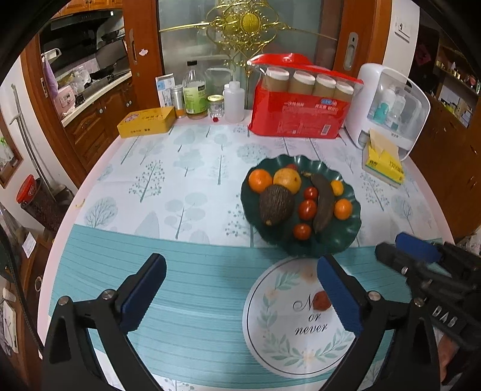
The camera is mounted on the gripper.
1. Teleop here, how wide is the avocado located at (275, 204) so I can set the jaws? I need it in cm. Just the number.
5.8
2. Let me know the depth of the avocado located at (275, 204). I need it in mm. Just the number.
283
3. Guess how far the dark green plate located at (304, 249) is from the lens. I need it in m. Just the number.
0.277
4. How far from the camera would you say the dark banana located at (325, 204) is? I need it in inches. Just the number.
12.0
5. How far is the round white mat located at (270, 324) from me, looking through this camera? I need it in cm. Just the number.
22.1
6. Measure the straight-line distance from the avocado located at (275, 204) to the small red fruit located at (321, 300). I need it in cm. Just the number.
16.2
